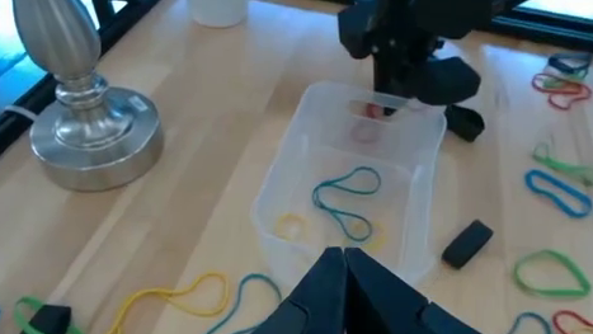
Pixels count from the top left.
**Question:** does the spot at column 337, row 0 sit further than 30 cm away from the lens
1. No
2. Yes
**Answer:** 2

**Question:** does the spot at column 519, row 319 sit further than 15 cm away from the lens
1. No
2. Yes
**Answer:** 2

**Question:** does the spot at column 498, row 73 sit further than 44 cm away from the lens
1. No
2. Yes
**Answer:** 2

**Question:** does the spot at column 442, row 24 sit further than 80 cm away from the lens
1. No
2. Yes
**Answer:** 1

